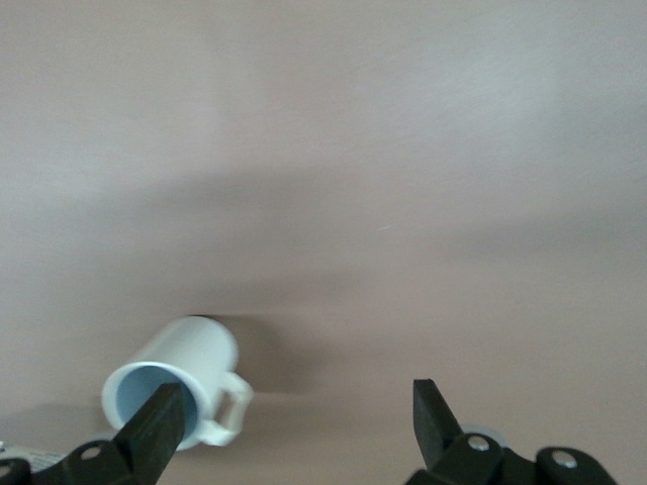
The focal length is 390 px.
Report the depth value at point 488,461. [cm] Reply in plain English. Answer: Somewhere near 9.7cm.
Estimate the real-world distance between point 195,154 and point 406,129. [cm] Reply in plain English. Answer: Roughly 19.4cm.
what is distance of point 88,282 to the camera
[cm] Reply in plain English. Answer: It's 40.0cm away.
